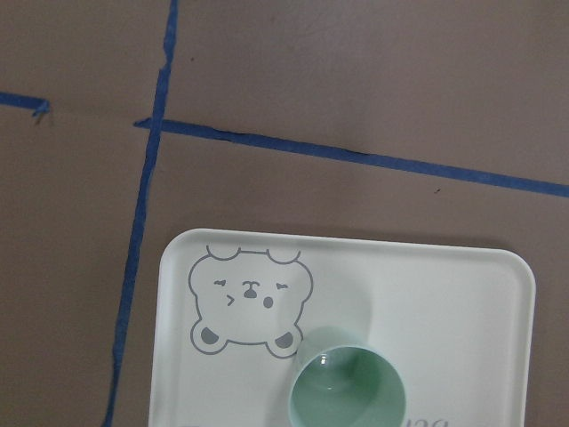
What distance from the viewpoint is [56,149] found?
13.26 inches

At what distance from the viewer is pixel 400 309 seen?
1.132 ft

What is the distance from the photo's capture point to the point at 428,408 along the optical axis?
0.347 metres

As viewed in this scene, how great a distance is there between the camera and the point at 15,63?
0.336m

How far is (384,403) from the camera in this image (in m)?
0.302

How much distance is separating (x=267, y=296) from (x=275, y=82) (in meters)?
0.179

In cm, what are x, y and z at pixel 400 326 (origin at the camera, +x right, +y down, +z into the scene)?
(9.6, 9.6, 34.5)

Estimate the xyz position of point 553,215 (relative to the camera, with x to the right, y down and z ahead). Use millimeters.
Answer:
(230, 3, 352)

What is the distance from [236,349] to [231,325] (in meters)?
0.020

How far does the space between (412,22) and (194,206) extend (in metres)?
0.241

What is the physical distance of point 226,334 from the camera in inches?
13.38

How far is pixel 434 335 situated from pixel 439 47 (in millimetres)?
244

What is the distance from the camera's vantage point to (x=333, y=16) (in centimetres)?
34.5

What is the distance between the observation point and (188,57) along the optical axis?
341mm

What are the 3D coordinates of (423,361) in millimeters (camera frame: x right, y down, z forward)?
(116, 126, 346)

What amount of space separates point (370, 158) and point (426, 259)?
9.7 centimetres

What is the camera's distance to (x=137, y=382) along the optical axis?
34.0 centimetres

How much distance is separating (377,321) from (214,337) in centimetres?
13.6

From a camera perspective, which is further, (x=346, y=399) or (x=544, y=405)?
(x=544, y=405)
